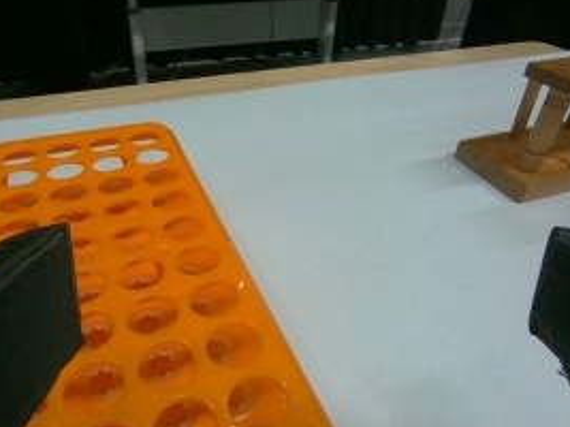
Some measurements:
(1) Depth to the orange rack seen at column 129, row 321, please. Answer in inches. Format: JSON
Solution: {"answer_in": 6.3}
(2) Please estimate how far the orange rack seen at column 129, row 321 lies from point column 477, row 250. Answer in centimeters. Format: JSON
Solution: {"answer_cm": 20.8}
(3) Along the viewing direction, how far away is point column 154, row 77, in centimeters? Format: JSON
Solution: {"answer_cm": 208.9}
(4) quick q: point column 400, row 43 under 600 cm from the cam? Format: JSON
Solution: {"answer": true}
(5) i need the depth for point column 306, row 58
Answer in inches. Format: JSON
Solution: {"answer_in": 93.2}
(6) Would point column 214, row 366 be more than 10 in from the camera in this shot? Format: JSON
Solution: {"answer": false}
